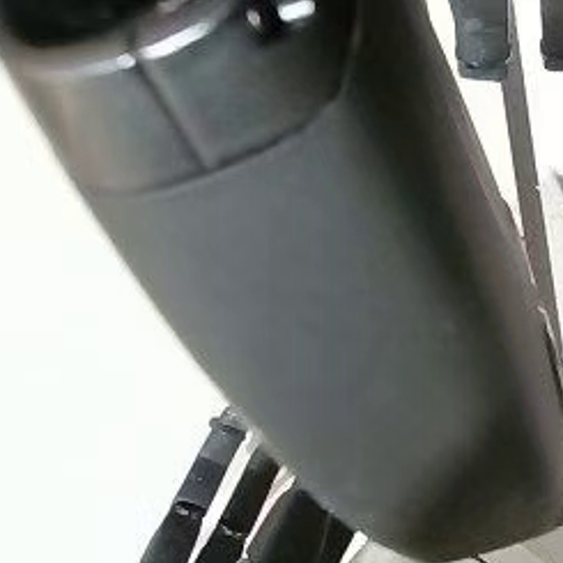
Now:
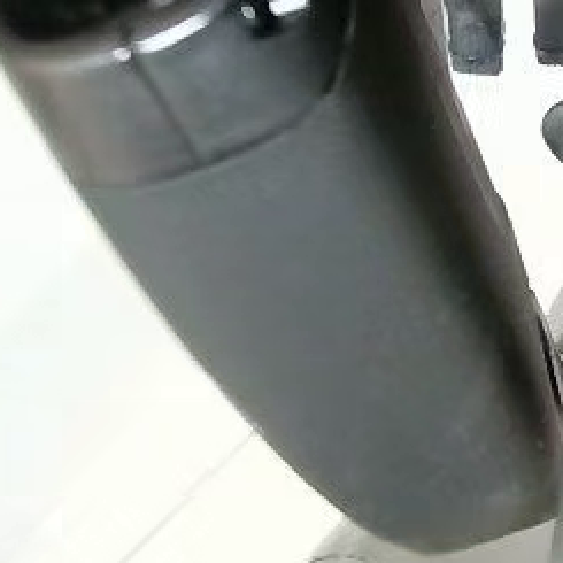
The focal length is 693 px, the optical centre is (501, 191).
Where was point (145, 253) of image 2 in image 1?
on the gripper
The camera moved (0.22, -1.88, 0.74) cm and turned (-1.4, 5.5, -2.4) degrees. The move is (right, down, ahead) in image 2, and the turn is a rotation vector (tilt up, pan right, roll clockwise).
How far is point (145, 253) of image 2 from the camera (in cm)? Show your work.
In image 1: it moves with the camera, so can't triangulate
Estimated depth ≈ 6.4 cm
